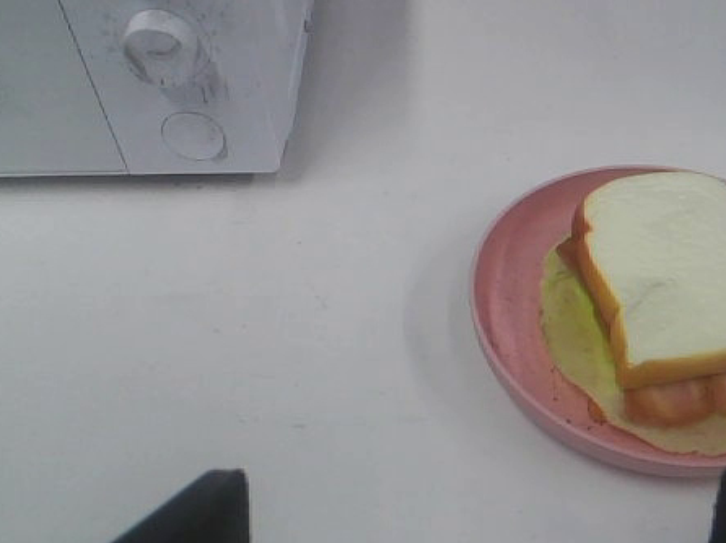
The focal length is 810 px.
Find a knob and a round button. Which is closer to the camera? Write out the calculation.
Knob: at (163, 47), depth ≈ 42.1 cm
Round button: at (192, 135), depth ≈ 48.3 cm
Depths: 42.1 < 48.3
Closer: knob
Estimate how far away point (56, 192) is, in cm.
51.8
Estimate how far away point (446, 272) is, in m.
0.483
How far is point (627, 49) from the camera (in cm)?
63.9
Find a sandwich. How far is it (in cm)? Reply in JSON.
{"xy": [681, 316], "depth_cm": 39.8}
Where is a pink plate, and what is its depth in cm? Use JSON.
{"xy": [510, 254], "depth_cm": 47.2}
